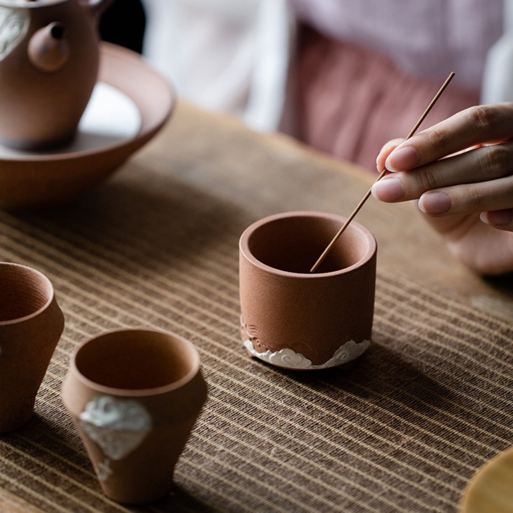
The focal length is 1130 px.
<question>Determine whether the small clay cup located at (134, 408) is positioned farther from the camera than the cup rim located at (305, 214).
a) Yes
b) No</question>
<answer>b)</answer>
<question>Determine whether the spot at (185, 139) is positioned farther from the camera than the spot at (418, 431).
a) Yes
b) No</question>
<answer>a)</answer>
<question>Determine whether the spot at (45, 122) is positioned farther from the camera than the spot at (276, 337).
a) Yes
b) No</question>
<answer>a)</answer>
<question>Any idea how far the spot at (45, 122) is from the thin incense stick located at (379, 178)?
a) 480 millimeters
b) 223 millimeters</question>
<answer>b)</answer>
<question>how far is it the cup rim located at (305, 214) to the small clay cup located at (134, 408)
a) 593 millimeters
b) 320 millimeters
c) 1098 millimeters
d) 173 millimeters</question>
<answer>d)</answer>
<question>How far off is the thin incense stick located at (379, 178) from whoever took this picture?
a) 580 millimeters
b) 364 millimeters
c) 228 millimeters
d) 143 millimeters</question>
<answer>a)</answer>
